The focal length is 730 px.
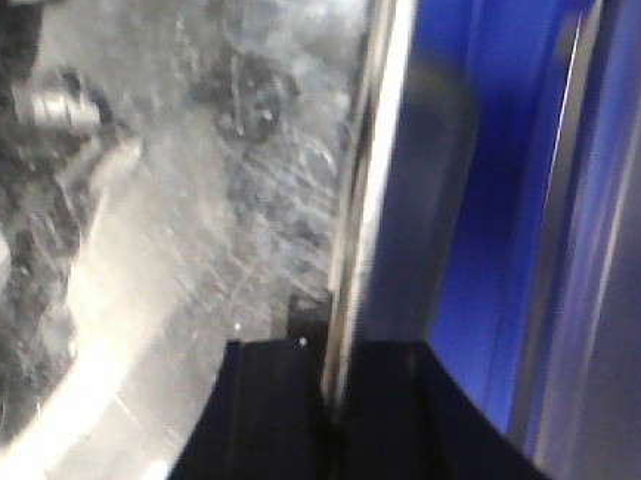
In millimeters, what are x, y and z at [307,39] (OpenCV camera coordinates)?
(-2, -38, 137)

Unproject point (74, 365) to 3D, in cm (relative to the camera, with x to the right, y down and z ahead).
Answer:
(-5.3, 2.7, 15.9)

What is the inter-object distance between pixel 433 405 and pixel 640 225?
0.176 meters

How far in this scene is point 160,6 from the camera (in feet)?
0.486

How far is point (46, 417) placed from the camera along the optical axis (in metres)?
0.161

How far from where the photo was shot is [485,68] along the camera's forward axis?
0.293 meters

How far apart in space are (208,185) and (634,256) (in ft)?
0.508

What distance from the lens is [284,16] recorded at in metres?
0.139

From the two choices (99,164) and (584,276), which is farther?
(584,276)

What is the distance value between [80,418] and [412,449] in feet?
0.315

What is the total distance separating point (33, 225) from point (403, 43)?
0.293 ft

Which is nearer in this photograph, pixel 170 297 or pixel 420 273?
pixel 170 297

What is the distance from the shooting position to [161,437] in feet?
0.510

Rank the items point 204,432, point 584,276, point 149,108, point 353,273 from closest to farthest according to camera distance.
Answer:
point 204,432 < point 353,273 < point 149,108 < point 584,276

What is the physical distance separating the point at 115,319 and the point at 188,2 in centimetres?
6.8

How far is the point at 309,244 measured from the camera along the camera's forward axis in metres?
0.139

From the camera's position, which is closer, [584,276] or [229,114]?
[229,114]

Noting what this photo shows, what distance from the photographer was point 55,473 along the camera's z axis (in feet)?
0.532

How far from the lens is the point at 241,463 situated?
8.5 centimetres

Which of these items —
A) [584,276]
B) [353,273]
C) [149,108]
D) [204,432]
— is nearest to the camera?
[204,432]

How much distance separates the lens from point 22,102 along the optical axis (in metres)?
0.156

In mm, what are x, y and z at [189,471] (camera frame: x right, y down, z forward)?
(-15, 26, 83)

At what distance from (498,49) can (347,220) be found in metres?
0.183
